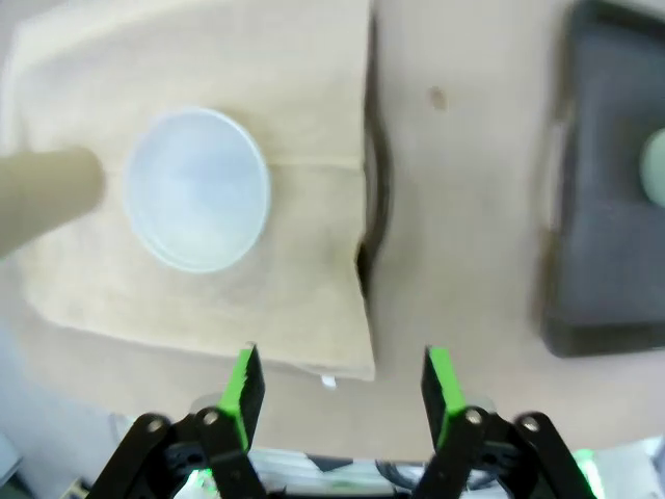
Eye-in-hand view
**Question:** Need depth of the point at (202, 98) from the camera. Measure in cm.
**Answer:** 26.6

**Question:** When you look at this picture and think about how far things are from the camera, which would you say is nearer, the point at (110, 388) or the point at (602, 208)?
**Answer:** point at (602, 208)

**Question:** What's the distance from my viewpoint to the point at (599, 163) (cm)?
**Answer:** 23.3

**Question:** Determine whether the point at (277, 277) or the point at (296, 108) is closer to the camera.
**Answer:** point at (296, 108)

